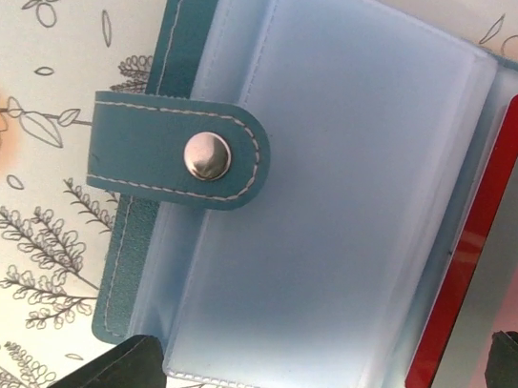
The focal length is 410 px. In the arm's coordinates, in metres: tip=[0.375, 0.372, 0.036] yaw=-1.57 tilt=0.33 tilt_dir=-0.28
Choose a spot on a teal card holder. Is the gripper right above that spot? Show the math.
Teal card holder: pixel (279, 260)
Where the gripper would land: (328, 347)
Error right in the image ≈ -0.011 m
Error up in the image ≈ 0.023 m
Image right, in the arm's axes = (cos(yaw), sin(yaw)) = (cos(-1.57), sin(-1.57)) = (0.001, -1.000)
Image up, in the arm's axes = (-sin(yaw), cos(yaw)) = (1.000, 0.001)
Move = error right × image right + error up × image up = -0.011 × (0.001, -1.000) + 0.023 × (1.000, 0.001) = (0.023, 0.011) m
New position = tip + move = (0.375, 0.372) + (0.023, 0.011) = (0.398, 0.383) m
Length of the move = √(0.023² + 0.011²) = 0.025 m
Lined up (within 0.02 m)? 0.025 ≥ 0.02, so no
